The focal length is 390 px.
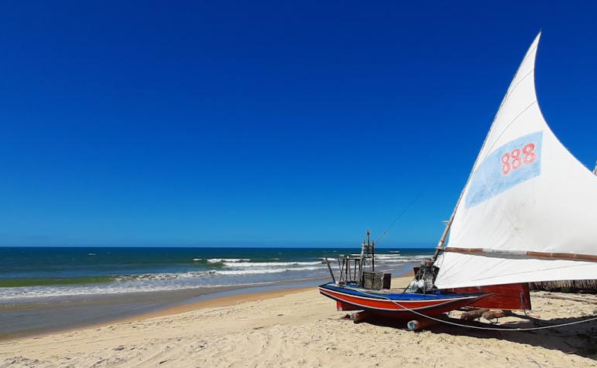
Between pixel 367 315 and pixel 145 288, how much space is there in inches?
778

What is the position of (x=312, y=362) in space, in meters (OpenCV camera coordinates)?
(0.29, 3.32, 6.92)

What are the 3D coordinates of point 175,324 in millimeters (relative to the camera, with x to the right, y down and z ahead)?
(-4108, 4853, 13276)

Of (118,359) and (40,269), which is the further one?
(40,269)

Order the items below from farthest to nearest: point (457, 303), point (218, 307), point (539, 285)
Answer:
1. point (218, 307)
2. point (539, 285)
3. point (457, 303)

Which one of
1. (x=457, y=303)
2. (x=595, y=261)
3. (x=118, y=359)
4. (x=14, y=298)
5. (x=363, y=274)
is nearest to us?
(x=595, y=261)

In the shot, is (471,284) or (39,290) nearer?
(471,284)

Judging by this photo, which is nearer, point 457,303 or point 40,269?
point 457,303

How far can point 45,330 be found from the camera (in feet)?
44.8

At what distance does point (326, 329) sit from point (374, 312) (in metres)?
1.53

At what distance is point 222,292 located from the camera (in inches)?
974

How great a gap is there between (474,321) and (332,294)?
13.6 feet

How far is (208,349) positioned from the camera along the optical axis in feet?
25.8

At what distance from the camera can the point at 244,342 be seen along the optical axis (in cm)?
849

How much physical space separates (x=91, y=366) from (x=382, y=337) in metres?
5.99

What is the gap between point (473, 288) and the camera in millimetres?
9350

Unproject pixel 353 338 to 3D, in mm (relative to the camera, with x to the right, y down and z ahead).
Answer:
(1336, 3714, 8924)

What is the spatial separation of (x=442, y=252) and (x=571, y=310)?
4912mm

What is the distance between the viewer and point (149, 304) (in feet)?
64.1

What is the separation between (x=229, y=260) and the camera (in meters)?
63.7

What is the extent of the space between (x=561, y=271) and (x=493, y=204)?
2370 mm

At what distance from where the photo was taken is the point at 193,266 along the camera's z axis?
4745 centimetres

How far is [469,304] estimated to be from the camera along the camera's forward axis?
355 inches
